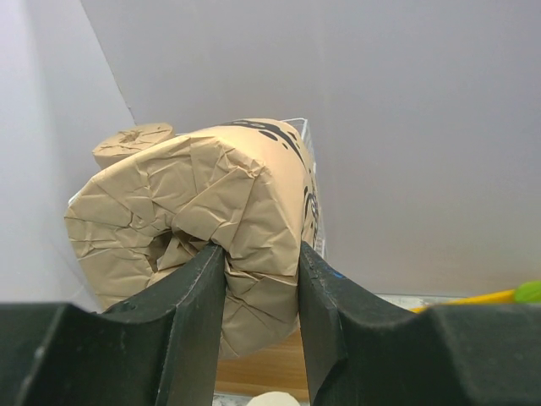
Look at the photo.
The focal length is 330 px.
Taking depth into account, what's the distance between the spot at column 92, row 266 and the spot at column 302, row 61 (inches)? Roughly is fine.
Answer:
20
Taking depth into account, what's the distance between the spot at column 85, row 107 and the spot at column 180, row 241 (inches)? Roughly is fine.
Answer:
21
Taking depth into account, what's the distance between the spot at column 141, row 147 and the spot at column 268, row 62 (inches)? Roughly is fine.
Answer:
11
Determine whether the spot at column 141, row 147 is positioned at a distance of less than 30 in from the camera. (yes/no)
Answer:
Yes.
